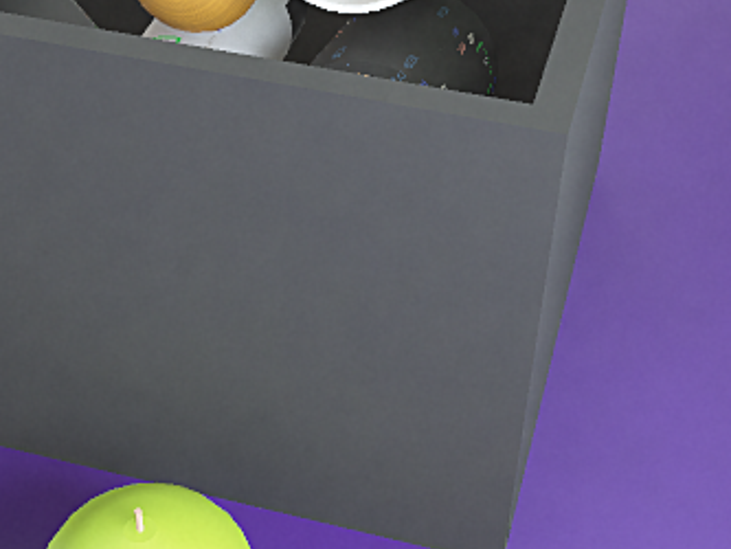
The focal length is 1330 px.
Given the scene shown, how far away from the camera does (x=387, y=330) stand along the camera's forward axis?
490mm

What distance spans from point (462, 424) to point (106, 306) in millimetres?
147

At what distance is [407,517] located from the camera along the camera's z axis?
0.556 m

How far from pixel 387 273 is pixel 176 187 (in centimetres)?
8.1

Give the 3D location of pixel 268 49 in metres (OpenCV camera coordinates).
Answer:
(-0.049, -0.114, 0.670)

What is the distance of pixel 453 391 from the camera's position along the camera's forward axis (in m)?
0.501

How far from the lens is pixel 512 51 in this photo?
732 mm

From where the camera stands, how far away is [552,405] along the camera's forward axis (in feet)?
2.067

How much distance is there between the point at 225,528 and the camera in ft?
1.606

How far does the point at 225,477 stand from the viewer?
57.2cm

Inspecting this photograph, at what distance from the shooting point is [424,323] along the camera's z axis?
0.483m

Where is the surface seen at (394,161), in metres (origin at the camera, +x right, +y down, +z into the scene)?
(0.009, -0.038, 0.440)

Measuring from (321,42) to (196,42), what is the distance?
14.4 centimetres

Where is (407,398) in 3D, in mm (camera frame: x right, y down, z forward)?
(16, 48, 510)

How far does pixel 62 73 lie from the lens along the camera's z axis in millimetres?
454
